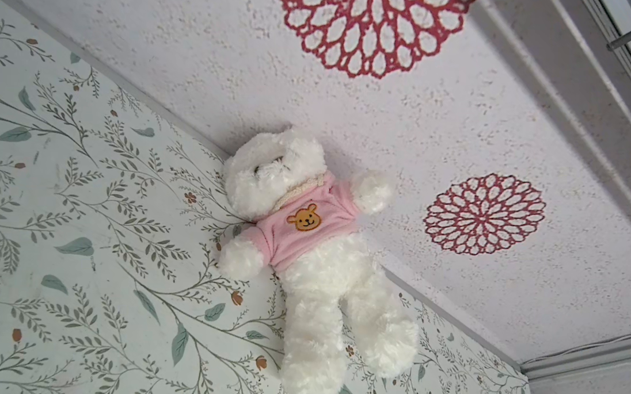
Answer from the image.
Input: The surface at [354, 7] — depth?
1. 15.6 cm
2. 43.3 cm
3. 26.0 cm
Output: 2. 43.3 cm
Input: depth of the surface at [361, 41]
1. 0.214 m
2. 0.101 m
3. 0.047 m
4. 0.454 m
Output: 4. 0.454 m
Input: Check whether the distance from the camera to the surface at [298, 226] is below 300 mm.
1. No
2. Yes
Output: 1. No
